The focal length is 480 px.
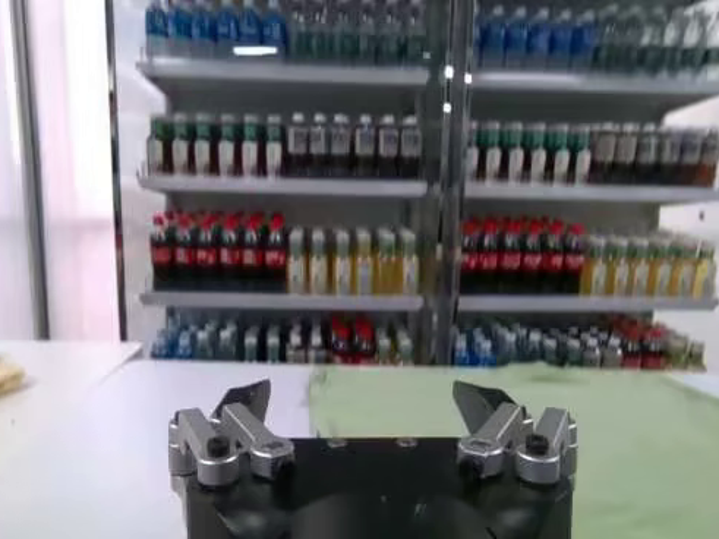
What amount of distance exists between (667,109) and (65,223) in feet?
8.209

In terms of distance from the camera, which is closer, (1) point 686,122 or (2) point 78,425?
(2) point 78,425

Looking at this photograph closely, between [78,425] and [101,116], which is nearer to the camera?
[78,425]

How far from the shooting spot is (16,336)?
2.063 meters

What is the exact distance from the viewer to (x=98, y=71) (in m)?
2.033

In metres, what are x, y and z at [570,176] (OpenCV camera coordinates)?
(0.688, -0.303, 1.621)

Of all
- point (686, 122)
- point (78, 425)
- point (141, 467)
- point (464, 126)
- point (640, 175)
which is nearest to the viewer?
point (141, 467)

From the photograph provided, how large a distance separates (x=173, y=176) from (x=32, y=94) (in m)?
1.039

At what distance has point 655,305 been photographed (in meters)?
1.612

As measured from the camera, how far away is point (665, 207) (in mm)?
1933

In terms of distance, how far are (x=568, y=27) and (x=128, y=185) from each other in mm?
1542

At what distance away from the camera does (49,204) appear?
2.076 metres

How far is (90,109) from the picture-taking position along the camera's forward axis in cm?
204.7

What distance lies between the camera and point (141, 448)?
1.574ft

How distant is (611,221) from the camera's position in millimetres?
1940

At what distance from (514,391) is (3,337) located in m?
2.279

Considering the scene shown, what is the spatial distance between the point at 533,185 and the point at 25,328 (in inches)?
85.74

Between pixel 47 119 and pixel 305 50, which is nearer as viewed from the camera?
pixel 305 50

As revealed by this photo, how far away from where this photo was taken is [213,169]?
1.507 meters

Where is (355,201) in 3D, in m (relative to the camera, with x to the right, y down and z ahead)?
(-0.019, -0.256, 1.831)

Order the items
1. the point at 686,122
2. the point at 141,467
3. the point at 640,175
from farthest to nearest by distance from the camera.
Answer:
the point at 686,122, the point at 640,175, the point at 141,467

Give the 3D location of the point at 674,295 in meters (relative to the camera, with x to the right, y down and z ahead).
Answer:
(1.041, 0.086, 1.647)

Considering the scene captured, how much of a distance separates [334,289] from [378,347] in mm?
241
